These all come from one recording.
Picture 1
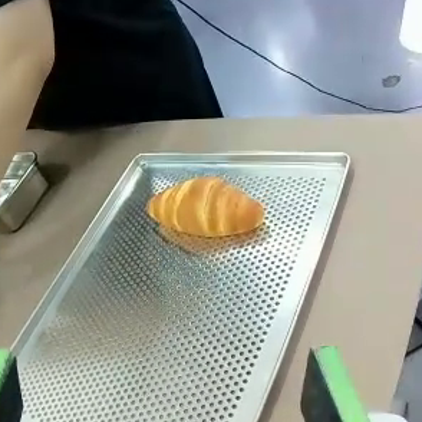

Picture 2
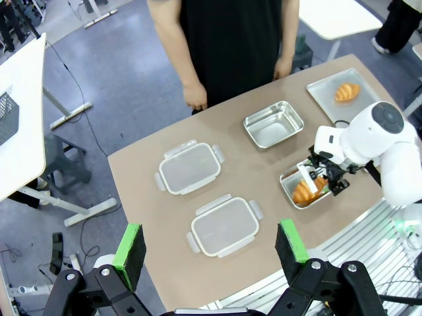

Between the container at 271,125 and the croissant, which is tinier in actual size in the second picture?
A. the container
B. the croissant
B
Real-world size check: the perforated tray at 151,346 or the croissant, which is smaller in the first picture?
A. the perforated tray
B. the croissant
B
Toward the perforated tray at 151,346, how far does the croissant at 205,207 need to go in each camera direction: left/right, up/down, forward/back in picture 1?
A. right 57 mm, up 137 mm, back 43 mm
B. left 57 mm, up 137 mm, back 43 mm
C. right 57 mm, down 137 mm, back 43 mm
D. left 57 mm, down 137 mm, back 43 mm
D
